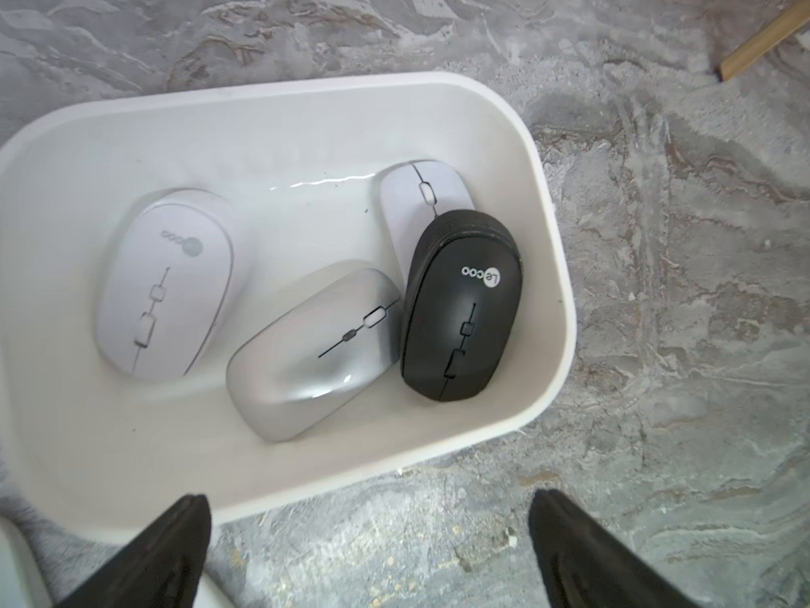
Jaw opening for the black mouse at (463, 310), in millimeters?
Roughly 57 mm
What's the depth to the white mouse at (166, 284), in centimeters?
Roughly 17.2 cm
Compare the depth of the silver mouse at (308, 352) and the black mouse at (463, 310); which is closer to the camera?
The black mouse
